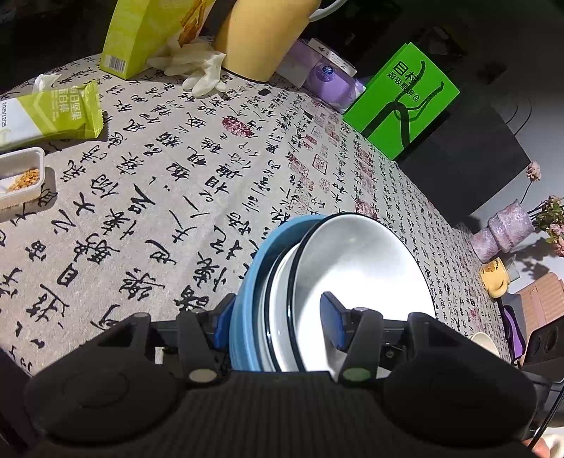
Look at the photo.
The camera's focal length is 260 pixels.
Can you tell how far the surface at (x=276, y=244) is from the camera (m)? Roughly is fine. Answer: 0.13
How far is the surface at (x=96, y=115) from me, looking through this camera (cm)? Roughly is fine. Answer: 17
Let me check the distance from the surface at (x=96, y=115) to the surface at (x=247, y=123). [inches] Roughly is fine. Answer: 8
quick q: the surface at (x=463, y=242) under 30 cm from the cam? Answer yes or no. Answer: No
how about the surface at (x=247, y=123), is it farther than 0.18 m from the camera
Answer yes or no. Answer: Yes
